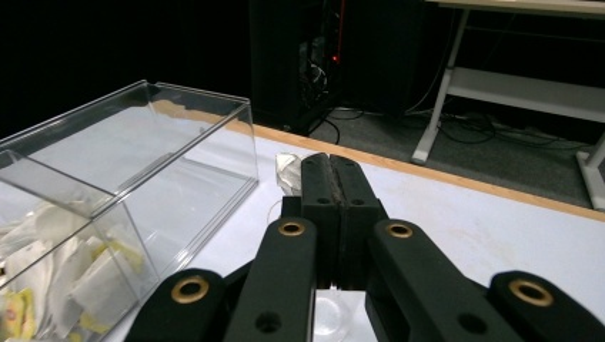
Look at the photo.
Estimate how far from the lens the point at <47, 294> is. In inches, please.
8.0
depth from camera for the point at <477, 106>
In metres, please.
1.927
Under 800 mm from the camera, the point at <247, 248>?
Yes.
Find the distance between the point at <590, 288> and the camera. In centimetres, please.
27.4
